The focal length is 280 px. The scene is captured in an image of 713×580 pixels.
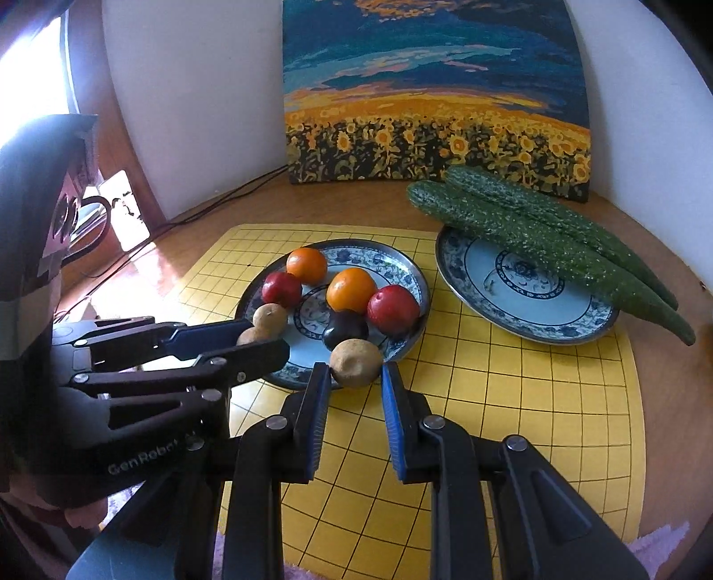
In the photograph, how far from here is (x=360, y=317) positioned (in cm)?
17.2

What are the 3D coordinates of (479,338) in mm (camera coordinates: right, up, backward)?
(84, -27, -174)

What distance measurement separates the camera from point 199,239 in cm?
35.6

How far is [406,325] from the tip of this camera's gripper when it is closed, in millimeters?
51

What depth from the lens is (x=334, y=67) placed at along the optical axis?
12.21 inches

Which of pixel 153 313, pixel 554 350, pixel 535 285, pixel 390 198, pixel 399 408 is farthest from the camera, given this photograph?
pixel 390 198

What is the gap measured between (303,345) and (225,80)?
0.52 meters

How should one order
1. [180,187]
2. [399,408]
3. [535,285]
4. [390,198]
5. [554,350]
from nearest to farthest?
1. [399,408]
2. [554,350]
3. [535,285]
4. [390,198]
5. [180,187]

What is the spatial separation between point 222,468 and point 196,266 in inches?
11.69

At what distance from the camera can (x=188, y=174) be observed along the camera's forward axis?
0.43 m

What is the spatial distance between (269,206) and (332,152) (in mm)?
129

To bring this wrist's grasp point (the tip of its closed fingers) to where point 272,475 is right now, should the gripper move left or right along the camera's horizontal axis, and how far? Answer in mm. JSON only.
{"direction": "left", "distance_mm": 23}

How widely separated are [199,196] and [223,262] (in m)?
0.30

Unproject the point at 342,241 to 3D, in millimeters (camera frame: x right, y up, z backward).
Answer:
(-14, 53, -247)

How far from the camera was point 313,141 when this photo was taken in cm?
38.2

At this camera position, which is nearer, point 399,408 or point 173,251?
point 399,408

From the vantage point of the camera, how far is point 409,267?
0.695ft

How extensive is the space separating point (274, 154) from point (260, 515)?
55.9 cm

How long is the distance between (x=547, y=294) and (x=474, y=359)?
0.09 metres

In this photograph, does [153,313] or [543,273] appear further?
[153,313]

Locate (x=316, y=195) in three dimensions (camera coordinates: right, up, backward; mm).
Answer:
(-60, 155, -384)

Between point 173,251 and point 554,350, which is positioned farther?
point 173,251

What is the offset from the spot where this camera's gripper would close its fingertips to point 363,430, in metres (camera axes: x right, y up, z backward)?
(0.003, -0.038, -0.015)

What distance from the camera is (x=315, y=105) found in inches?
13.79

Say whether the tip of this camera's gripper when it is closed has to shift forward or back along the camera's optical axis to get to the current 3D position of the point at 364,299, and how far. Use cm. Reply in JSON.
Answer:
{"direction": "forward", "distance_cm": 4.8}

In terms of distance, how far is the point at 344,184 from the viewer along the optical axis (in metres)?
0.40

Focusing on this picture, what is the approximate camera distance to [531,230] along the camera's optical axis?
17.2cm
